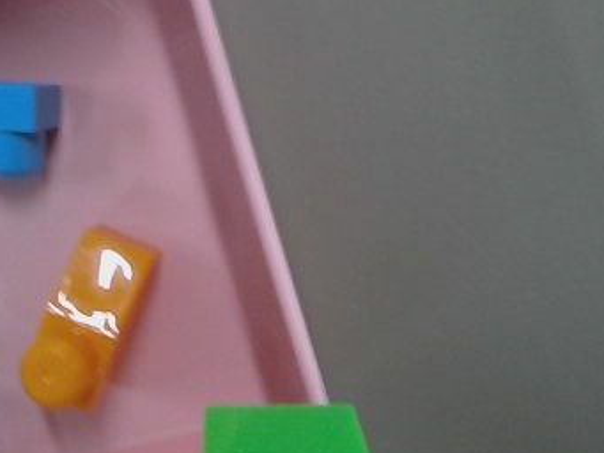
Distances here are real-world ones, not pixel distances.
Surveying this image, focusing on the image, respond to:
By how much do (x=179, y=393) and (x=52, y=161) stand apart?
0.115 m

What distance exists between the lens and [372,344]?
13.83 inches

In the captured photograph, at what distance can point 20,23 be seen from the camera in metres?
0.346

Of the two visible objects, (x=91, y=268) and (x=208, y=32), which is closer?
(x=208, y=32)

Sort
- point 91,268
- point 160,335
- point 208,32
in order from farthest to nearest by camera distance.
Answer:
point 160,335 → point 91,268 → point 208,32

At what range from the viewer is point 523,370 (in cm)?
35.0

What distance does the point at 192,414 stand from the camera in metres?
0.357

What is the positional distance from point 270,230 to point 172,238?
0.368 ft

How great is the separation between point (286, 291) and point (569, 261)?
0.147 meters

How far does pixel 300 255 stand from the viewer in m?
0.349

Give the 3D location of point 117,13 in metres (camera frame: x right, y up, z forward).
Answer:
(-0.080, 0.092, 0.343)

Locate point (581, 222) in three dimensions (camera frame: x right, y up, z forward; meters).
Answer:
(0.112, 0.002, 0.344)

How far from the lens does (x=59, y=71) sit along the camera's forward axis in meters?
0.347

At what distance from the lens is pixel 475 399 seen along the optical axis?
0.352 m

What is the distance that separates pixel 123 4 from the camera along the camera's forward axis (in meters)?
0.342

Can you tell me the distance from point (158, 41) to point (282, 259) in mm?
140

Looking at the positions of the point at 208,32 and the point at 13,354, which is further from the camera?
the point at 13,354

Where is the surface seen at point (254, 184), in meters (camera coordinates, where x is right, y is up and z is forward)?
(-0.015, 0.013, 0.247)

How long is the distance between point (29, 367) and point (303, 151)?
14.2 cm

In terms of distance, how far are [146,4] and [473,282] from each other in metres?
0.180

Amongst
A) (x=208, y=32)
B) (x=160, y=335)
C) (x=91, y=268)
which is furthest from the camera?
(x=160, y=335)

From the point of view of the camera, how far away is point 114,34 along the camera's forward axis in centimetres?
34.4
